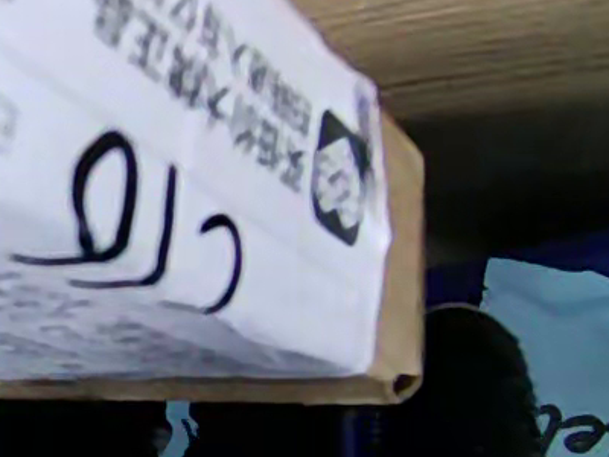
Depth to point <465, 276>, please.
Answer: 27.0 centimeters or so.
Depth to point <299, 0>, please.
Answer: 17.5 centimeters or so.
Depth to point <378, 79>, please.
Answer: 20.2 centimeters or so.
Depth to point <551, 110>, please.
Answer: 21.5 centimeters or so.
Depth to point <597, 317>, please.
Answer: 25.4 centimeters or so.
